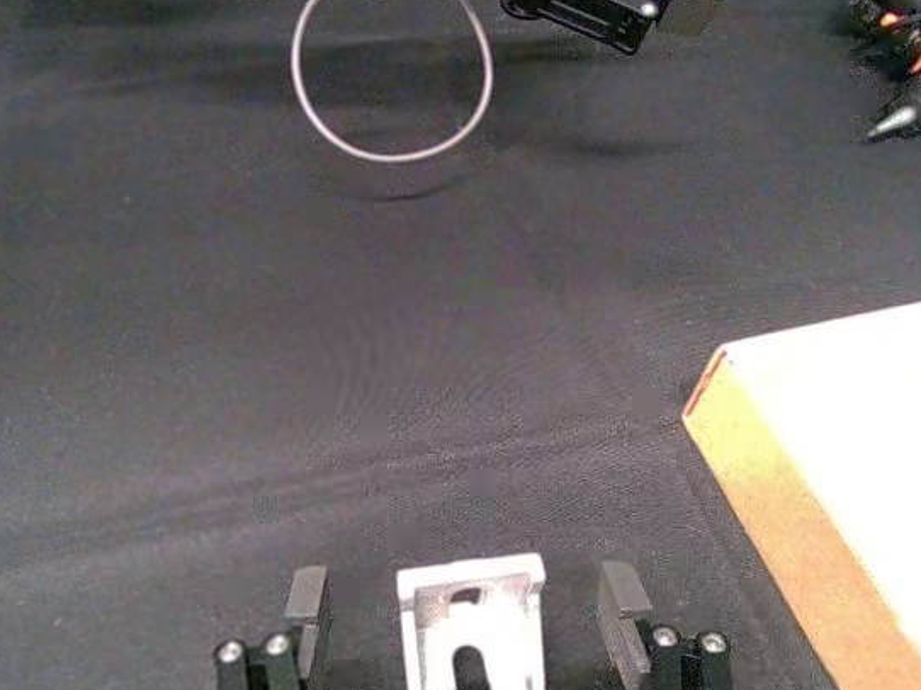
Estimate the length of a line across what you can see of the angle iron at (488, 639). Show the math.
True size ≈ 3.6 cm
Endpoints: (403, 643), (543, 638)
Size in the image = sqrt((543 - 403)^2 + (643 - 638)^2) = 140 px
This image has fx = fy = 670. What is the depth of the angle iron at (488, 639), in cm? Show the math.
Distance from the camera = focal length * true size / size in the image = 670 * 3.6 / 140 = 17.2 cm
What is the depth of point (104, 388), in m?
0.24
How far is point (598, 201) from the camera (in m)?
0.31
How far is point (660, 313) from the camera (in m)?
0.27
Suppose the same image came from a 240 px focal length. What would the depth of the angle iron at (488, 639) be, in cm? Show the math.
Distance from the camera = focal length * true size / size in the image = 240 * 3.6 / 140 = 6.2 cm
